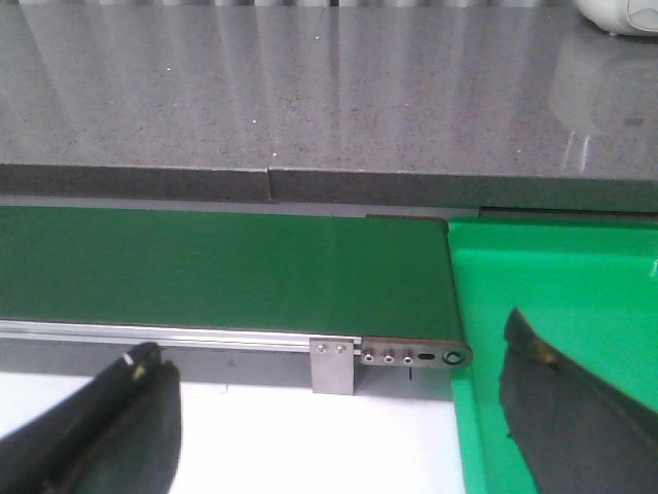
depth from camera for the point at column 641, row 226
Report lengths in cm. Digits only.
52.9

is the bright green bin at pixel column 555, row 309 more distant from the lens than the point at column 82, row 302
Yes

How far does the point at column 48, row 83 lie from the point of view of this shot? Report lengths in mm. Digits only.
717

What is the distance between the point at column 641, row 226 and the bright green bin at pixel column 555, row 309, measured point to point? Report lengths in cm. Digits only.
13.8

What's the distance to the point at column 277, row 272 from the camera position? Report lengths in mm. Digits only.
434

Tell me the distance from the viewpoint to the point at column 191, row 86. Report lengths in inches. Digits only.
27.6

